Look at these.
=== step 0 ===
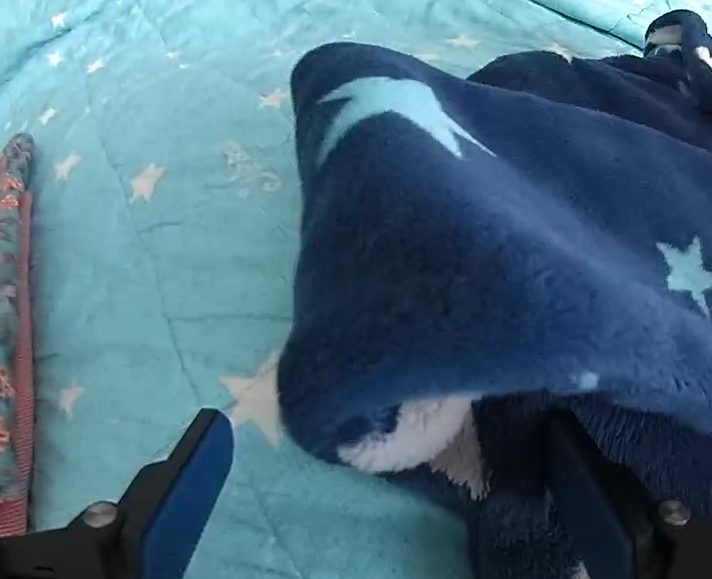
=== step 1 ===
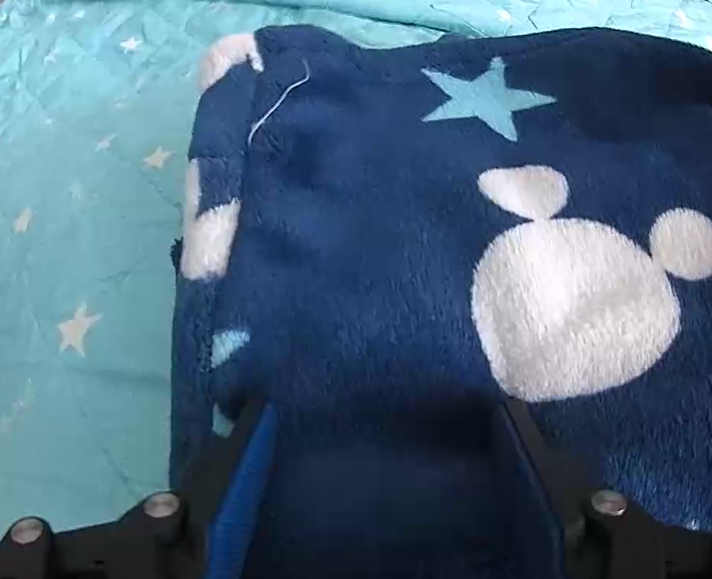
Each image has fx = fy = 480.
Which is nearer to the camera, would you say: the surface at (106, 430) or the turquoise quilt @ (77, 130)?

The surface at (106, 430)

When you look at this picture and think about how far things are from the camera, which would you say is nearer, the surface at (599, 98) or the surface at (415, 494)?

The surface at (415, 494)

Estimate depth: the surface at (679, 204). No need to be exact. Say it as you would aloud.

Twelve centimetres

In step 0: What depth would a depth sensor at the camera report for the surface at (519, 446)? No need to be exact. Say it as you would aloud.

Ten centimetres

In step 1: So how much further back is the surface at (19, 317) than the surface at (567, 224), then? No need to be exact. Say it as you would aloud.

Nine centimetres

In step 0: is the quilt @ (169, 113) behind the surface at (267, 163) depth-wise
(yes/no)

Yes

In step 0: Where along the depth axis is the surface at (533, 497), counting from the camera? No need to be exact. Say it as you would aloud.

Nine centimetres

